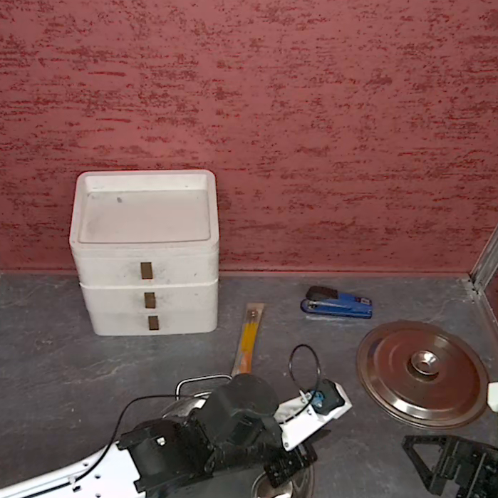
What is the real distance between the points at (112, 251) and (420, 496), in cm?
69.3
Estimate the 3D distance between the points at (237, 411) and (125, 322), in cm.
62.7
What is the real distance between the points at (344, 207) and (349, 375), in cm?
36.2
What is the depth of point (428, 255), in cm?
123.1
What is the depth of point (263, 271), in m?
1.27
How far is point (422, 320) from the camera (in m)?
1.15
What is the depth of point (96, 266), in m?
0.96
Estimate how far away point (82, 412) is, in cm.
100.2
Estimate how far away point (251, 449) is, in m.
0.58
